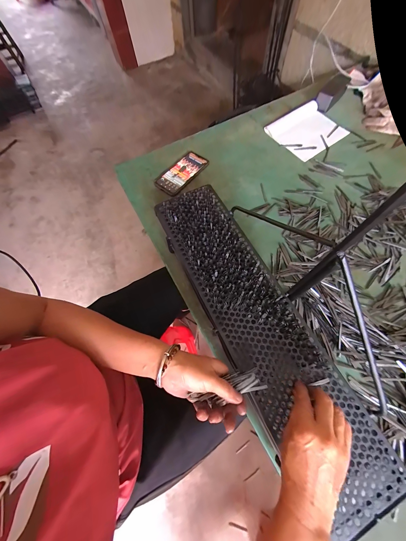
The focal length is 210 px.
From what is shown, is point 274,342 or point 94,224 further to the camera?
point 94,224

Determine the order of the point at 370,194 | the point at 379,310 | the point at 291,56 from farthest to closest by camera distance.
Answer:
the point at 291,56 > the point at 370,194 > the point at 379,310

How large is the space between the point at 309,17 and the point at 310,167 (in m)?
0.994

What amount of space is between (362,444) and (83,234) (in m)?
1.359

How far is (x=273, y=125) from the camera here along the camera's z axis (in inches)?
25.73

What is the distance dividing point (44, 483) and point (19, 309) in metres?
0.191

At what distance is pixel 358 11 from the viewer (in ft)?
2.833

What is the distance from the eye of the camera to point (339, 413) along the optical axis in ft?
0.847

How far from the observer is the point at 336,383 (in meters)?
0.323

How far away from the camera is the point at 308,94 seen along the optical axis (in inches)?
27.96

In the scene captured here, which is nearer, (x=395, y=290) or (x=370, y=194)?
(x=395, y=290)

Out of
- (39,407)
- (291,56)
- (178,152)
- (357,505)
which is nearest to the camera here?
(39,407)

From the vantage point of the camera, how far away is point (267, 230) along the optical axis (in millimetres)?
513

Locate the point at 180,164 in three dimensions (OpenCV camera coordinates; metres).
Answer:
(-0.066, -0.309, 0.601)

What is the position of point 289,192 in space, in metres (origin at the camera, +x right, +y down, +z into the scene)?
(0.236, -0.213, 0.565)

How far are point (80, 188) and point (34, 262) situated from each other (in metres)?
0.552

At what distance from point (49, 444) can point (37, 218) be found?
62.63 inches

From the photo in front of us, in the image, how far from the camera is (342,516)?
0.885ft

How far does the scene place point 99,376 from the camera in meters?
0.264

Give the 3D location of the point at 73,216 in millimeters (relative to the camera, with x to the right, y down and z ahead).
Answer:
(-826, -346, 1312)

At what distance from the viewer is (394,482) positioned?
278mm

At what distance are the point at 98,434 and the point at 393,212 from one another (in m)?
0.736

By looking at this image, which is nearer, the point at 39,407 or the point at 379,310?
the point at 39,407
